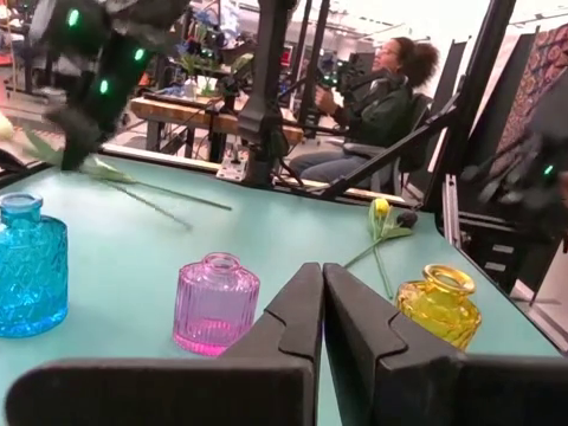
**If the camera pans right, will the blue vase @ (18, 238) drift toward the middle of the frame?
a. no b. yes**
a.

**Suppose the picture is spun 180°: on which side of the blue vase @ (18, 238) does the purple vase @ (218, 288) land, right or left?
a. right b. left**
b.

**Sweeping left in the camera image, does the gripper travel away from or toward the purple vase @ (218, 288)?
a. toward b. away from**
a.

